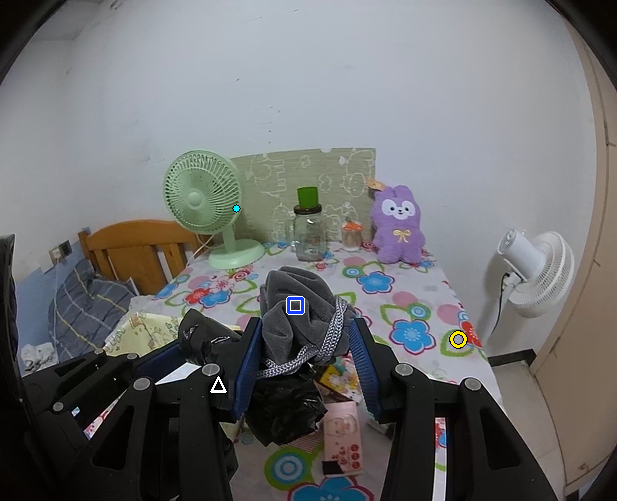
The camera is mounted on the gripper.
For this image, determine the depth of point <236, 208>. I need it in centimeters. 53.6
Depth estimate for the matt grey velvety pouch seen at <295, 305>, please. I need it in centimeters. 11.2
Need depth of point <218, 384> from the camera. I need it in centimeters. 7.2
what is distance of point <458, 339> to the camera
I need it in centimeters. 32.5
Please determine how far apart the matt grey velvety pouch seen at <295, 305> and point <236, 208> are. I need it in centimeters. 47.8
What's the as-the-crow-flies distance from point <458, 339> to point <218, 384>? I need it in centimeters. 39.1
